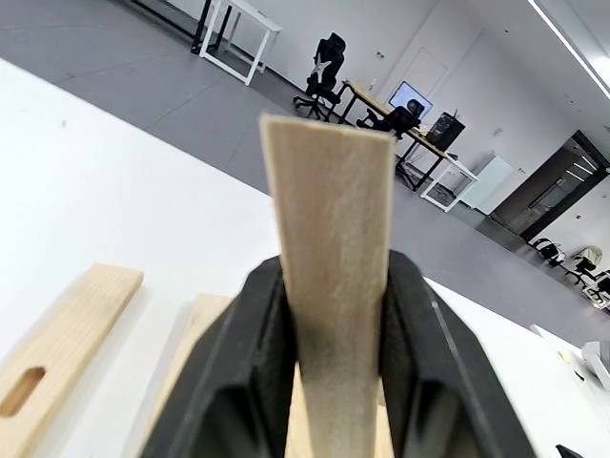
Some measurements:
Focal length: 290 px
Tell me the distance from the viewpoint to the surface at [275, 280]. 70 millimeters
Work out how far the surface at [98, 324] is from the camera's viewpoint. 221 millimeters
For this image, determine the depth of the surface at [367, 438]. 89 millimeters
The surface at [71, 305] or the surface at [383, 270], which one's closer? the surface at [383, 270]
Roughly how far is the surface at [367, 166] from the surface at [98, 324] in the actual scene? 252 millimeters
